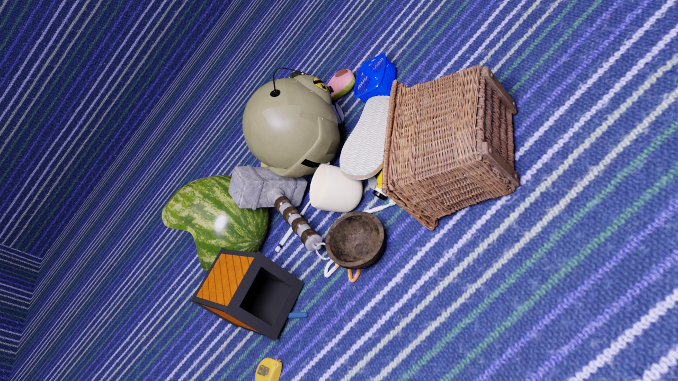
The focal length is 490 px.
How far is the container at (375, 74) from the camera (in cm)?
120.8
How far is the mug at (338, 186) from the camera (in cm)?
107.7
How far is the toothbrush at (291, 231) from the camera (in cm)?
121.5
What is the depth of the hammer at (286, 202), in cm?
111.0
